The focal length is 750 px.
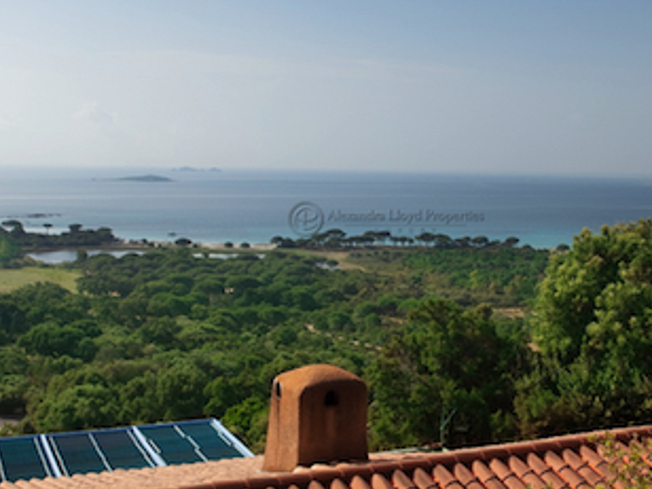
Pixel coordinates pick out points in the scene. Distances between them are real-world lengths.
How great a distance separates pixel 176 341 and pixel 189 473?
176 ft

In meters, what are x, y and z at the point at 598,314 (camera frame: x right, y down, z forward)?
(6.51, 1.65, 17.39)

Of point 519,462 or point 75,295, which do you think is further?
point 75,295

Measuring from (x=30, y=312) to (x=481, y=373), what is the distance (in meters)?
62.1

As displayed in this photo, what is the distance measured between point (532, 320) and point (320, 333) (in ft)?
139

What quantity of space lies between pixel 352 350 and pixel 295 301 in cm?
3239

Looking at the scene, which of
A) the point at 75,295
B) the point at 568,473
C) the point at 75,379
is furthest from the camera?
the point at 75,295

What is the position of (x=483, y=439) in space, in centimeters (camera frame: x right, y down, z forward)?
(412, 499, 1925)

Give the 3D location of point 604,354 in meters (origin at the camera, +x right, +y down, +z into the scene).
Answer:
(6.66, 2.61, 17.42)

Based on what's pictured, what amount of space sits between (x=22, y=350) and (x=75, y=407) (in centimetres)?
2555

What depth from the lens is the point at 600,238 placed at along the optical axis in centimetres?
1897

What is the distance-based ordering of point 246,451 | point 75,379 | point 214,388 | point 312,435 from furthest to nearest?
point 75,379 → point 214,388 → point 246,451 → point 312,435

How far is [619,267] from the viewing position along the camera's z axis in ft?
60.2

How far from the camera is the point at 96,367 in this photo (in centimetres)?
4959

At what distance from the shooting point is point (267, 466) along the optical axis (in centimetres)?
850

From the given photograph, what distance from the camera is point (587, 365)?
57.2ft

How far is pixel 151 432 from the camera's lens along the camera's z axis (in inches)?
751

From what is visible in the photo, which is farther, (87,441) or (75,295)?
(75,295)

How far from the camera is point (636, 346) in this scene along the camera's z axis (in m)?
16.6

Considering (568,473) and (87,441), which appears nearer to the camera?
(568,473)

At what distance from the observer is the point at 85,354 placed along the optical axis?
61.2 meters

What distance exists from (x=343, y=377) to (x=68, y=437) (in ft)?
39.2

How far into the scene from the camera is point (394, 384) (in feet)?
67.0
